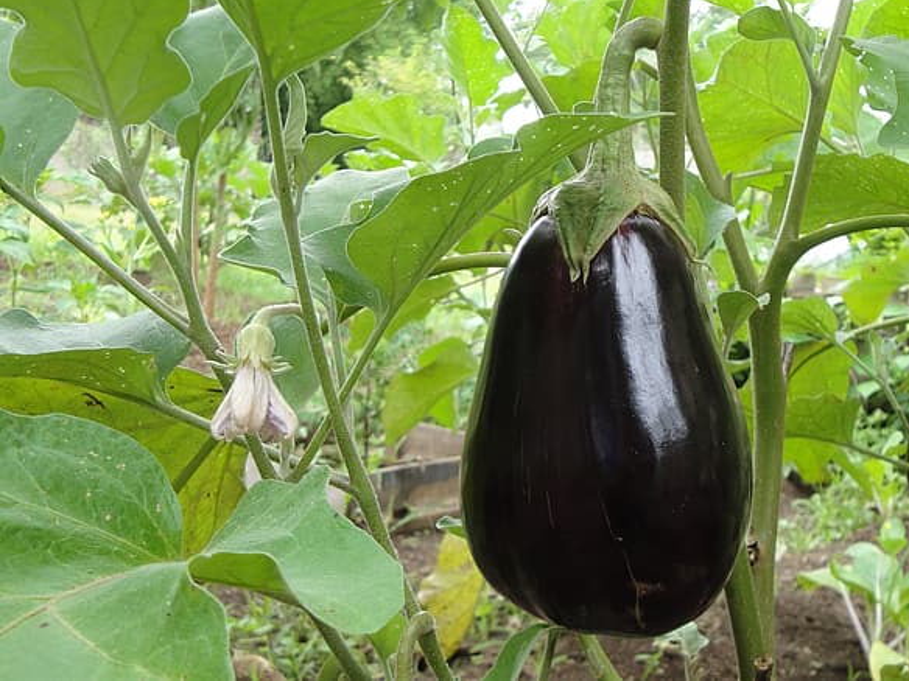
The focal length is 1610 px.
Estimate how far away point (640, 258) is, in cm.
67.0
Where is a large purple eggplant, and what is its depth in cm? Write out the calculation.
Pixel: (606, 439)
Edges: (606, 240), (615, 632)
Size in the image = √((615 - 606)² + (632 - 240)²) = 392 px
Actual size ≈ 15.8 cm
Distance = focal length · actual size / size in the image = 1610 · 15.8 / 392 = 64.9 cm
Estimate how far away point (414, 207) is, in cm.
63.8
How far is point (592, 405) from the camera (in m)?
0.639
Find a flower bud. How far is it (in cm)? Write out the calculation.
Pixel: (254, 392)
Edges: (254, 433), (256, 324)
Size in the image = √((256 - 254)² + (433 - 324)²) = 109 px
Actual size ≈ 4.6 cm
Distance = focal length · actual size / size in the image = 1610 · 4.6 / 109 = 67.9 cm
